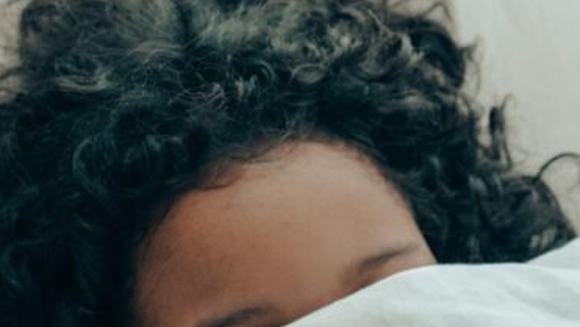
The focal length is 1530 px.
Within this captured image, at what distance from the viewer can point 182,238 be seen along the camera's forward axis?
91cm

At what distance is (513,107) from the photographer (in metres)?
1.13

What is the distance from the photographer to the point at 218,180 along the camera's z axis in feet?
3.01

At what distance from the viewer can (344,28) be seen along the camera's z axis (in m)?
1.05

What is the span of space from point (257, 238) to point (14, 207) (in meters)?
0.18

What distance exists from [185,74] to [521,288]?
263mm

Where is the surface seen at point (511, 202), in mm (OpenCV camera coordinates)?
(158, 28, 1093)

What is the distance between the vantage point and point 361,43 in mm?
1040

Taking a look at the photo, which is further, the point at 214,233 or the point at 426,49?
the point at 426,49

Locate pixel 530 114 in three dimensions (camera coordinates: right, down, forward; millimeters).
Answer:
(176, -36, 1122)

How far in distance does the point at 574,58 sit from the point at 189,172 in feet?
1.14

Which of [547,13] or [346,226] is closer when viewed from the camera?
[346,226]

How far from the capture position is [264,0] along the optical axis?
3.47ft

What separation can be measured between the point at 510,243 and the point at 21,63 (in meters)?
0.37

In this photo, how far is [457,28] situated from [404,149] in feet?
0.44

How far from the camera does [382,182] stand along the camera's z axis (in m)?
0.98

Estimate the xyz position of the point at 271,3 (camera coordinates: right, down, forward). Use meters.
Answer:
(-0.01, -0.11, 1.04)

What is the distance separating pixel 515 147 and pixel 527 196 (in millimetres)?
44

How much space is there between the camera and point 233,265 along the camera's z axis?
88 centimetres

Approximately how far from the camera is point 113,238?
0.95m

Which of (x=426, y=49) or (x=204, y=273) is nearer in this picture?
(x=204, y=273)
